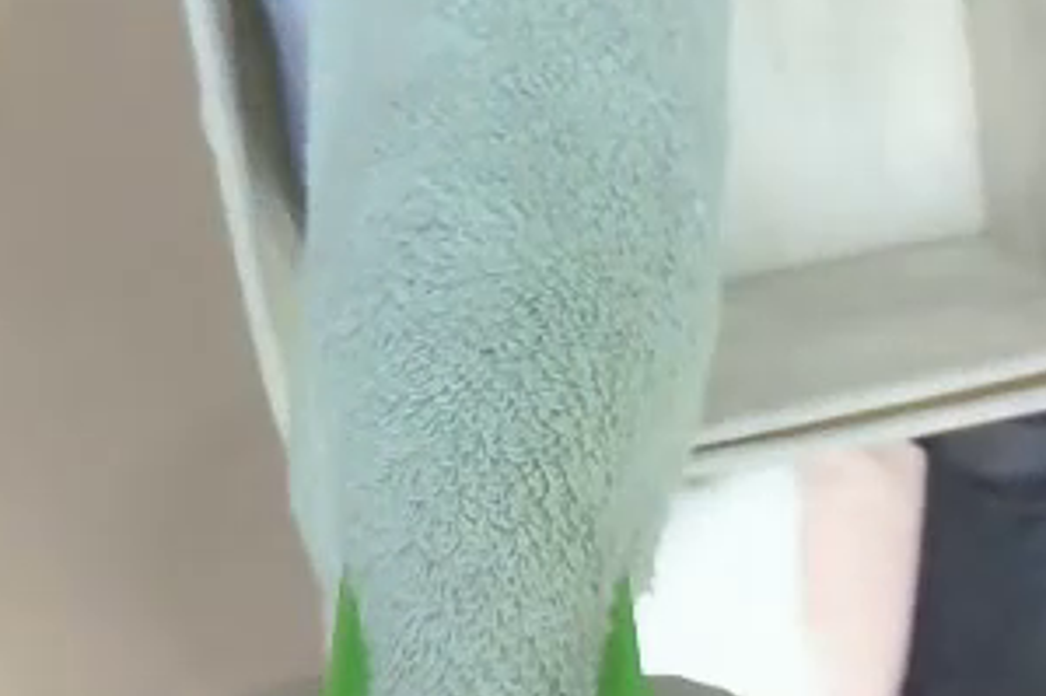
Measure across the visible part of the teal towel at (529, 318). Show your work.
Physical span ≈ 4.7 cm
Endpoints: (306, 310), (712, 326)
Span in pixels = √((712 − 306)² + (326 − 310)²) = 406 px
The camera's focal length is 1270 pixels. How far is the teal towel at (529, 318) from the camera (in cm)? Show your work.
Depth = focal length × physical span / span in pixels = 1270 × 4.7 / 406 = 14.7 cm
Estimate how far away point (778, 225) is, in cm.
47.6
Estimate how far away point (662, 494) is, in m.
0.135
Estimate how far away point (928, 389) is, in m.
0.349
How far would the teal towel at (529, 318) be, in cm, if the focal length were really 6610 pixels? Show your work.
Depth = focal length × physical span / span in pixels = 6610 × 4.7 / 406 = 76.5 cm
